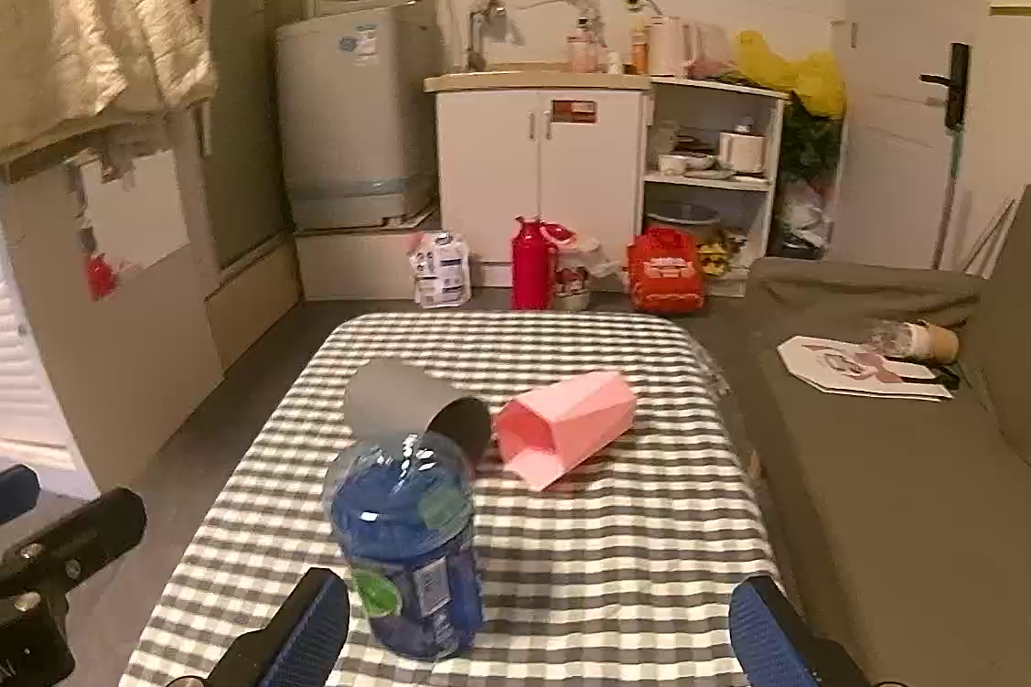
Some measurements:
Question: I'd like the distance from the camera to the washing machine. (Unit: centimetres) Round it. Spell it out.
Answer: one hundred sixty-four centimetres

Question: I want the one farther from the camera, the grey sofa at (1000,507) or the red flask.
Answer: the red flask

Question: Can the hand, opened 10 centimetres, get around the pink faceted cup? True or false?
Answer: true

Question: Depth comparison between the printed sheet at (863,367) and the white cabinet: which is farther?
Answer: the white cabinet

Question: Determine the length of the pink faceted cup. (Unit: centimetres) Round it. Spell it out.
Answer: eleven centimetres

